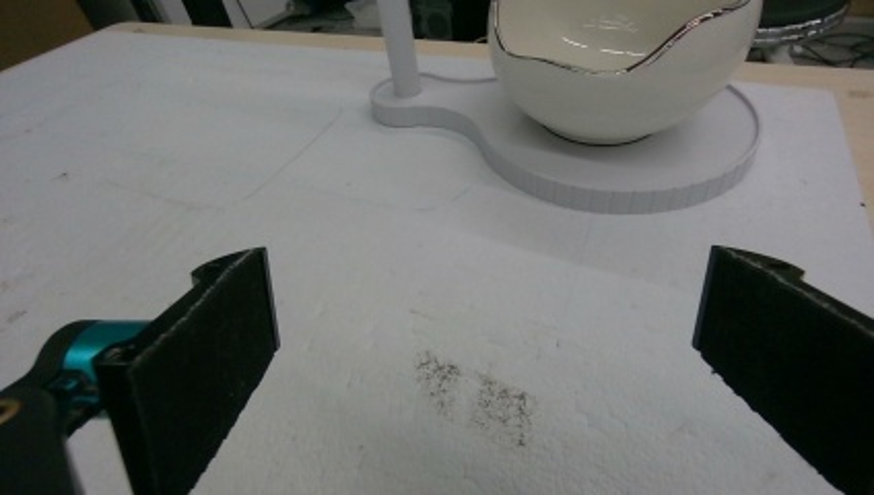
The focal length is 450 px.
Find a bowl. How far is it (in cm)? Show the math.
Position in the image: (619, 71)
Edges: (495, 72), (732, 72)
Apparent span = 732 − 495 = 237 px
True span ≈ 11.6 cm
Depth = focal length × true span ÷ apparent span = 450 × 11.6 ÷ 237 = 22.0 cm
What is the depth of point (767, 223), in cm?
22.3
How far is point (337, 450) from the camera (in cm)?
16.8
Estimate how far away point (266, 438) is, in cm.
17.4
